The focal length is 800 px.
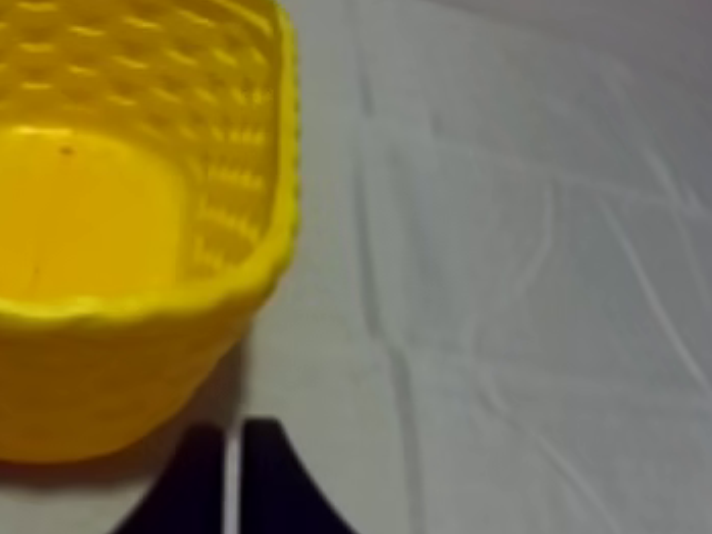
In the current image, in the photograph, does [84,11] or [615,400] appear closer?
[84,11]

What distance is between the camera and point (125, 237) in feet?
1.142

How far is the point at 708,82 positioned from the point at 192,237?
0.579 m

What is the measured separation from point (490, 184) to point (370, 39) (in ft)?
0.507

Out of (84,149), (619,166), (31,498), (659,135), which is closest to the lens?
(31,498)

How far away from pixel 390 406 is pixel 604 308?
16.1cm

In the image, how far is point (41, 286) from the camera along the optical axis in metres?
0.315

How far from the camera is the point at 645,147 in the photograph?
1.923 ft

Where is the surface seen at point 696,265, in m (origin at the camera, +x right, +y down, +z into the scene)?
(0.229, -0.002, 0.496)

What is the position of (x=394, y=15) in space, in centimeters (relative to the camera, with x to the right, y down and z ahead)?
(3.3, -19.6, 59.7)

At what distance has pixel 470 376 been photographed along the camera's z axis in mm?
365

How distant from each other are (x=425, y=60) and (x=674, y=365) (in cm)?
27.8

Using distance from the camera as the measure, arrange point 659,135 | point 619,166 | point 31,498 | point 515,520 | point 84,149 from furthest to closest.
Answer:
point 659,135
point 619,166
point 84,149
point 515,520
point 31,498

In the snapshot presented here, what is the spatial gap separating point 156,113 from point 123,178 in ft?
0.123

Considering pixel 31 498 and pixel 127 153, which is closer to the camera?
pixel 31 498

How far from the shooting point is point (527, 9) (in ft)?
2.137

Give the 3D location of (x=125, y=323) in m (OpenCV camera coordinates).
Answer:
(-0.056, 0.014, 0.187)

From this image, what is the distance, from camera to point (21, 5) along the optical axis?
1.100 feet

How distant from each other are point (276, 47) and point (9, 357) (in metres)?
0.182

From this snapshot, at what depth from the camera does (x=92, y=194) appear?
361 mm

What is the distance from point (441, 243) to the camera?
1.388ft

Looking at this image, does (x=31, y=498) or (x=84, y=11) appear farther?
(x=84, y=11)

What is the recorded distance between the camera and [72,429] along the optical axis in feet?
0.761
